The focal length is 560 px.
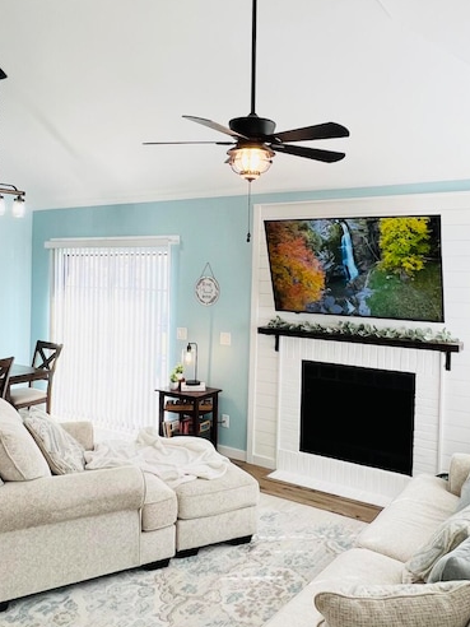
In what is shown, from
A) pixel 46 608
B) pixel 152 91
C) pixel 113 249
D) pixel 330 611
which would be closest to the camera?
pixel 330 611

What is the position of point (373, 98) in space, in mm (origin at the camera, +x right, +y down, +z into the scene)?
(926, -1436, 3661)

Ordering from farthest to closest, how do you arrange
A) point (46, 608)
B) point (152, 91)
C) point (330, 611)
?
1. point (152, 91)
2. point (46, 608)
3. point (330, 611)

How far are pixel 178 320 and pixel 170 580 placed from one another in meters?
3.01

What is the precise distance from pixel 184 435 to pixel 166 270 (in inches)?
68.5

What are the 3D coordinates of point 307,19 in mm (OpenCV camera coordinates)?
(413, -1674, 3098)

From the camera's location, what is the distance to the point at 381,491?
184 inches

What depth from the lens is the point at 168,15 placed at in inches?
133

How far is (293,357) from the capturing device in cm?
510

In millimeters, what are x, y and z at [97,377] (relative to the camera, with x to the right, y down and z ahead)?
(-1628, 746, 6729)

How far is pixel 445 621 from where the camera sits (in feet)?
5.40

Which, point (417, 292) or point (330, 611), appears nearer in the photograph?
point (330, 611)

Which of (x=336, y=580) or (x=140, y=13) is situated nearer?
(x=336, y=580)

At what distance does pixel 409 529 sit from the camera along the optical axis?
3069 mm

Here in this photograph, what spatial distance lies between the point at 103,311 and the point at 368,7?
464cm

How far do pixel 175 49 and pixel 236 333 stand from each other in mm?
2734

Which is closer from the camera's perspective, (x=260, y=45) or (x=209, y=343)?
(x=260, y=45)

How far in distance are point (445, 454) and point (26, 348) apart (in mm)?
5258

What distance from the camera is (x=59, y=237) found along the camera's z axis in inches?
274

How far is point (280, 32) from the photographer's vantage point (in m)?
3.24

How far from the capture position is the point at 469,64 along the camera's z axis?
2.96 meters

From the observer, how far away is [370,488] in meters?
4.74

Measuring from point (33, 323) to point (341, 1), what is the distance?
571 cm
